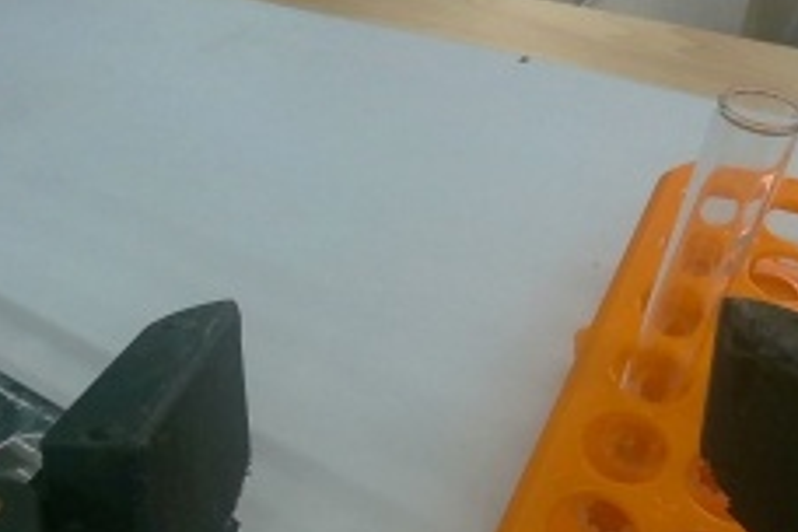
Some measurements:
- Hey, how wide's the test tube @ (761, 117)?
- 1.5 centimeters
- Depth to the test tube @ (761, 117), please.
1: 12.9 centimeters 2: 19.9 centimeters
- 1
